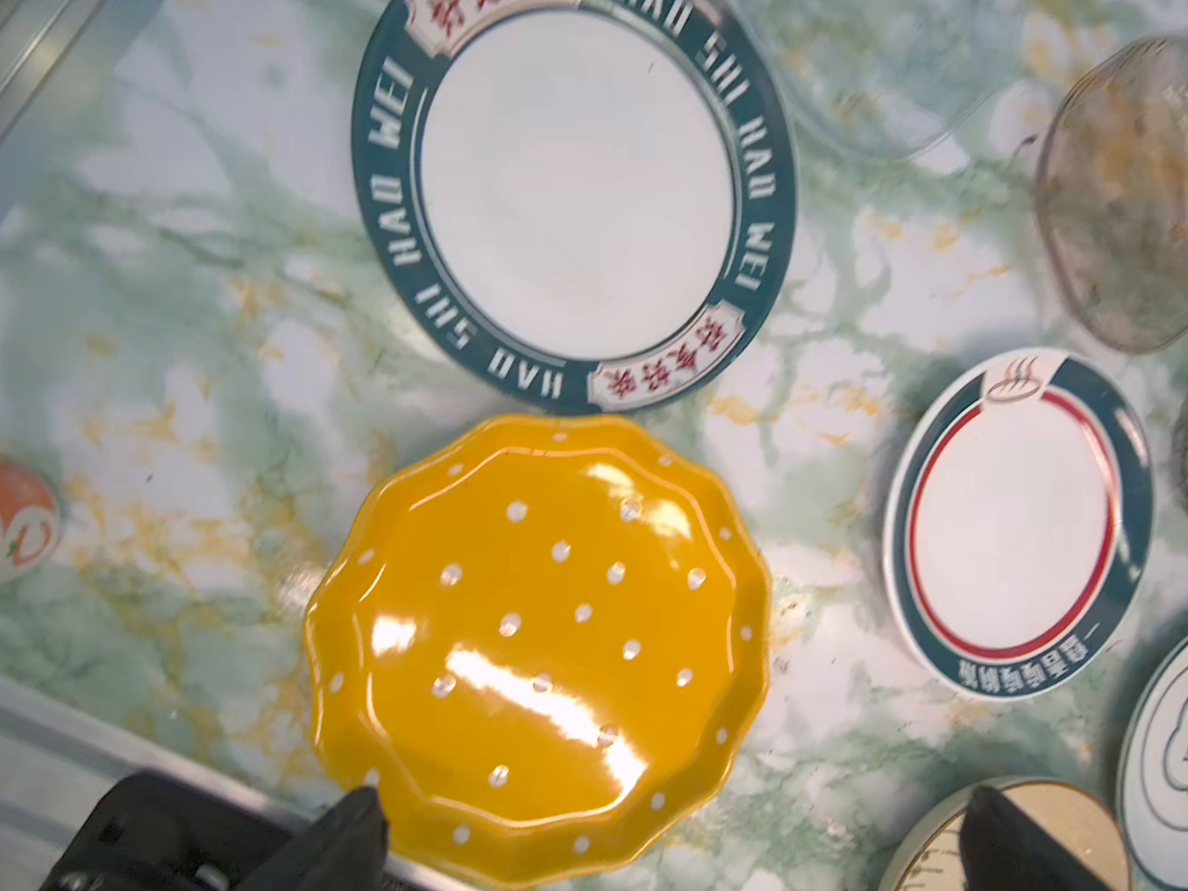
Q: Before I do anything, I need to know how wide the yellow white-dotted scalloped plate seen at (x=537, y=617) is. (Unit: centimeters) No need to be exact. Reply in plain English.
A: The width across the yellow white-dotted scalloped plate seen at (x=537, y=617) works out to 20 cm.
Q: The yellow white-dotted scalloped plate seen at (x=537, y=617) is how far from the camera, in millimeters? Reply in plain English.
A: From where the picture was taken, the yellow white-dotted scalloped plate seen at (x=537, y=617) is about 273 mm away.
